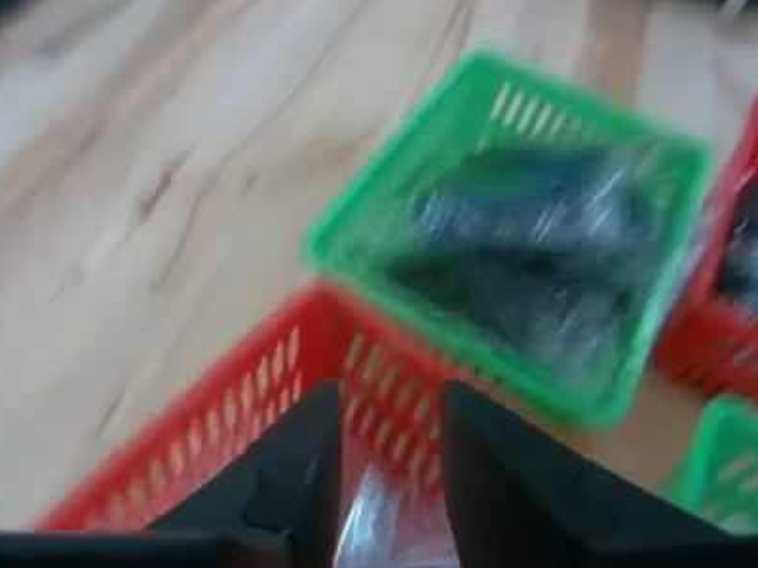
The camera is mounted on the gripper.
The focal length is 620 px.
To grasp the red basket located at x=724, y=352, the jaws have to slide right.
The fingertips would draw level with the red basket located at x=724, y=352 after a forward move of 4 inches.
